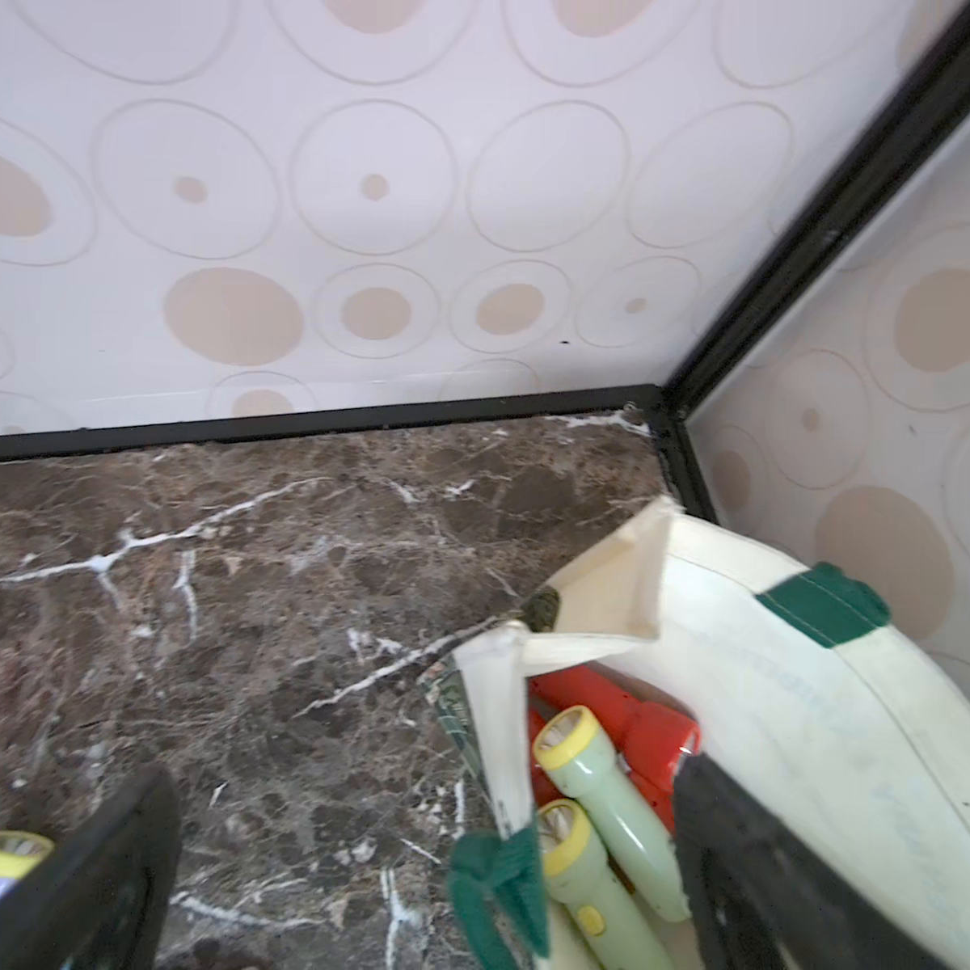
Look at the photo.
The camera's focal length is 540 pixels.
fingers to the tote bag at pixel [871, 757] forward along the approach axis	0.117 meters
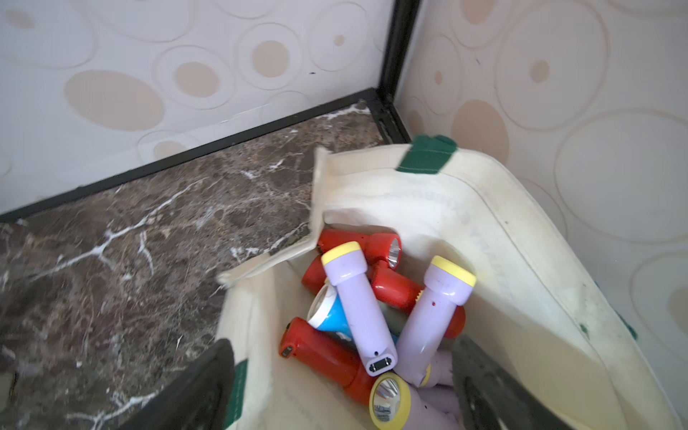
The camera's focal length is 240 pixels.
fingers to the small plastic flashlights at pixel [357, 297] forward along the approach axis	0.121 meters
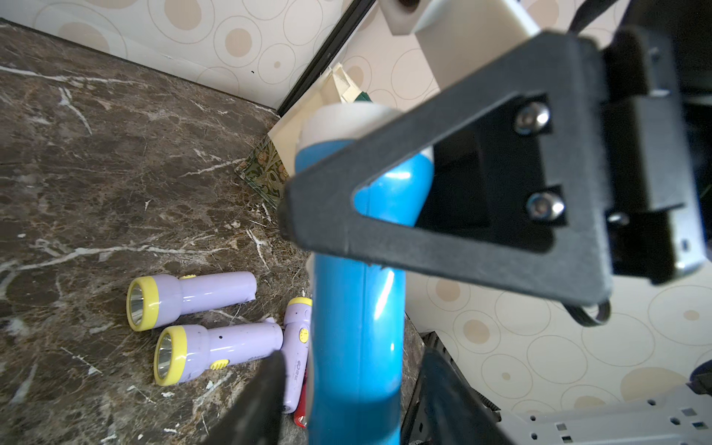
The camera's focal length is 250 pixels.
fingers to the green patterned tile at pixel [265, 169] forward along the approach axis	0.376 meters
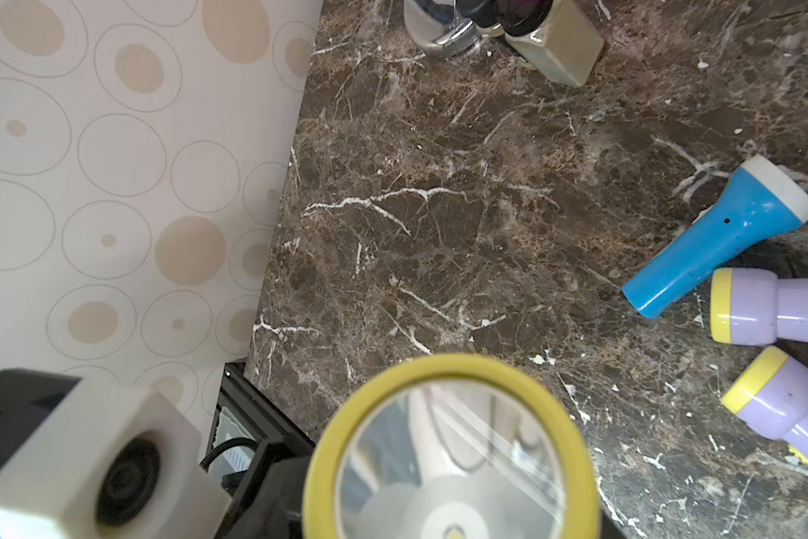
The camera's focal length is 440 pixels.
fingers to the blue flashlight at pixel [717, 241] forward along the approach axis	0.199 meters
